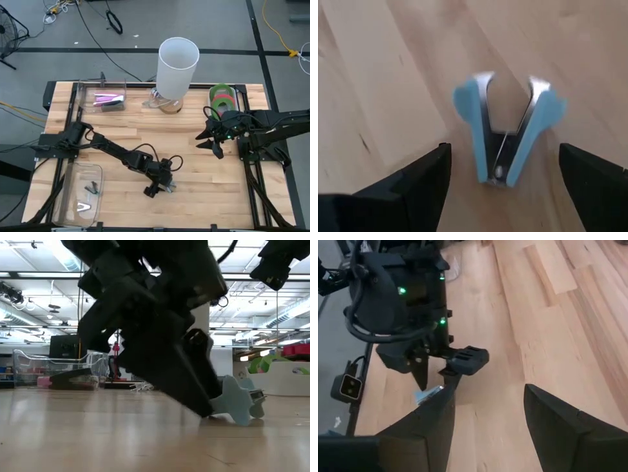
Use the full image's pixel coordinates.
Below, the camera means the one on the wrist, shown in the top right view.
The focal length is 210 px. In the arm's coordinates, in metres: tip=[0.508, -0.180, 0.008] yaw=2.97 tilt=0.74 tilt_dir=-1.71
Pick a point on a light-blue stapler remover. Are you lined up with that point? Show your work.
Light-blue stapler remover: pixel (481, 146)
Where the gripper would land if lowered vertically: (507, 154)
Error right in the image ≈ -0.013 m
Error up in the image ≈ 0.003 m
Image right, in the arm's axes = (cos(yaw), sin(yaw)) = (cos(2.97), sin(2.97)) = (-0.985, 0.171)
Image up, in the arm's axes = (-sin(yaw), cos(yaw)) = (-0.171, -0.985)
Move = error right × image right + error up × image up = -0.013 × (-0.985, 0.171) + 0.003 × (-0.171, -0.985) = (0.012, -0.005) m
Goal = tip + move = (0.508, -0.180) + (0.012, -0.005) = (0.520, -0.185) m
Length of the move = √(0.012² + (-0.005)²) = 0.013 m
Lined up (within 0.02 m)? 0.013 < 0.02, so yes
